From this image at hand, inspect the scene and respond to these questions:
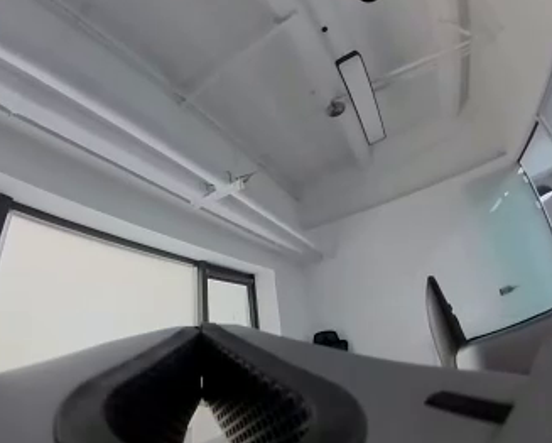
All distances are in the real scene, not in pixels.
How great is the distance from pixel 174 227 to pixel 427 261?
2.982 metres

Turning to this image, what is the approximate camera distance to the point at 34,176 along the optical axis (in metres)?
0.845

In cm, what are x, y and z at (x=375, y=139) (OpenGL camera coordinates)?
(107.9, 83.8, -269.2)

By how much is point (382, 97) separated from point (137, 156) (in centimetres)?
289.2

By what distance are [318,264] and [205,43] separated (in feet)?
10.121

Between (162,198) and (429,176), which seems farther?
(429,176)

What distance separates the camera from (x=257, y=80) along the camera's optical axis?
7.505 ft

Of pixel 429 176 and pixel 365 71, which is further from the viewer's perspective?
pixel 429 176

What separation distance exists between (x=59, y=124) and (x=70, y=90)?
0.696ft

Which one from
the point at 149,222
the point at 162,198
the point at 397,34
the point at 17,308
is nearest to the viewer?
the point at 17,308

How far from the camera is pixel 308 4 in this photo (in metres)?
1.767

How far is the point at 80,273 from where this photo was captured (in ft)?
4.093

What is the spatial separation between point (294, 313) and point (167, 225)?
2.078 m

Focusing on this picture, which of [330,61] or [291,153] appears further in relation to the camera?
[291,153]

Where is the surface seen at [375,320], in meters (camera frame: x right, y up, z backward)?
(1.265, -1.206, -3.172)

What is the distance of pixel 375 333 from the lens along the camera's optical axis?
3117 mm

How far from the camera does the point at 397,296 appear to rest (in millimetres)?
3159

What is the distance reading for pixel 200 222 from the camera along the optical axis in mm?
1981

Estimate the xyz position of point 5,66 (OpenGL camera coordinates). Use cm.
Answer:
(-99.1, 61.0, -51.2)

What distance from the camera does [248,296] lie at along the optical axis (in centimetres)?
285.2

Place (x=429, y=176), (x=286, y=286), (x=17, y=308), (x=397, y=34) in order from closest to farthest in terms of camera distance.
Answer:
(x=17, y=308)
(x=397, y=34)
(x=286, y=286)
(x=429, y=176)

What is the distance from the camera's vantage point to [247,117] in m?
2.680

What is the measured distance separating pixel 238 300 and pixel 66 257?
1808mm
